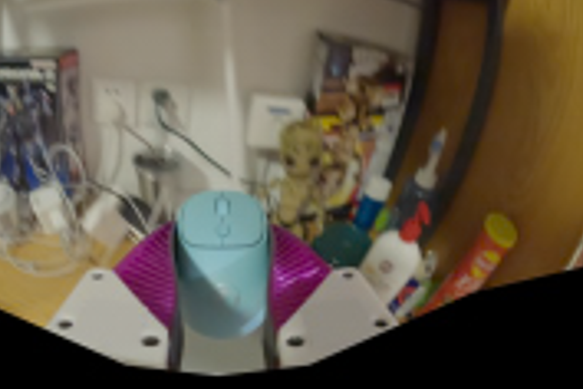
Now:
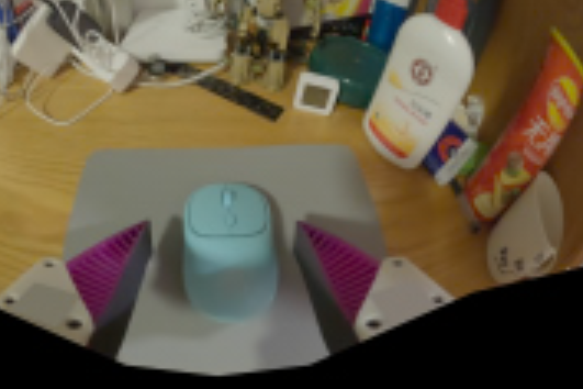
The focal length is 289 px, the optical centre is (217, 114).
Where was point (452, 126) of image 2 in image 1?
[411, 281]
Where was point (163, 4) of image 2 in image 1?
[198, 189]
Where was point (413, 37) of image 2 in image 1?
[383, 248]
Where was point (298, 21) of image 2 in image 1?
[303, 210]
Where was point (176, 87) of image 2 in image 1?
hidden
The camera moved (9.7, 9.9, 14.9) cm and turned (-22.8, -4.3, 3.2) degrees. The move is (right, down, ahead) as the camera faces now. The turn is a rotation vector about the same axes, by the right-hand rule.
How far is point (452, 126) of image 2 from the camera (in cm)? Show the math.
Match in image 1: (411, 281)
Lens distortion: too large to triangulate
Depth by eye: about 24.8 cm
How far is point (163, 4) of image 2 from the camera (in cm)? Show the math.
Match in image 1: (198, 189)
Lens distortion: too large to triangulate
Depth by eye: about 44.8 cm
